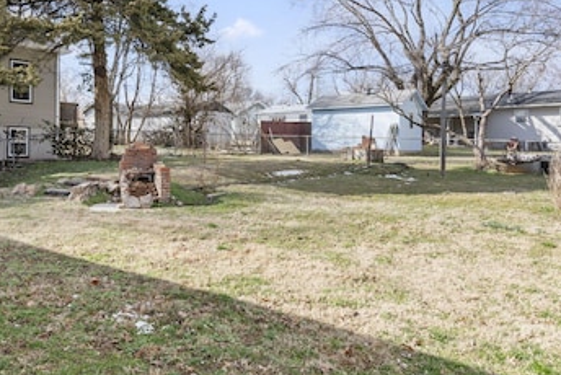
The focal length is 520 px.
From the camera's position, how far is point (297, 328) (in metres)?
4.11

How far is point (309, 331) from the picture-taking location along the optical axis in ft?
13.3

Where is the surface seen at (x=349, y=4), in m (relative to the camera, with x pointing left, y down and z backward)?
(-2.77, -7.60, -21.89)

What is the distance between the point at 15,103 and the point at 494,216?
46.0 feet

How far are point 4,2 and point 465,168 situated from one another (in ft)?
53.9

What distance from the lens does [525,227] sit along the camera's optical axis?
8.97 metres

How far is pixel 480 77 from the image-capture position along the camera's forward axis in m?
25.2

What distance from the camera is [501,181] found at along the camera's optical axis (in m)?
16.3

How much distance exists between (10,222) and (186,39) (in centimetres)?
934

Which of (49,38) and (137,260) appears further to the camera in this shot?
(49,38)

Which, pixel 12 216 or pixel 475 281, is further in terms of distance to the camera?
pixel 12 216

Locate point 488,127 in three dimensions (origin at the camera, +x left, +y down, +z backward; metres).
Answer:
(-13.70, -4.14, -37.96)

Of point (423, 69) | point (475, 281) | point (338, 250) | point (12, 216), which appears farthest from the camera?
point (423, 69)

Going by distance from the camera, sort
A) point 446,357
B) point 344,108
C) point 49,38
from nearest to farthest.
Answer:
point 446,357, point 49,38, point 344,108

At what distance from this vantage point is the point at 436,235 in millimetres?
8039

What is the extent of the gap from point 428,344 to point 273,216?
5419 mm

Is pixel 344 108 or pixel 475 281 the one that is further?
pixel 344 108

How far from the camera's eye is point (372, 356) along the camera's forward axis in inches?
146

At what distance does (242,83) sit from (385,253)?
39282mm

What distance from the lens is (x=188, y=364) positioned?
3347 millimetres

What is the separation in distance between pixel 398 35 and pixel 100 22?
43.7 feet

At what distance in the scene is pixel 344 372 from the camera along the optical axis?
135 inches

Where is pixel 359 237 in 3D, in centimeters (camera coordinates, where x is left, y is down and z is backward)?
(-106, 68, -769)
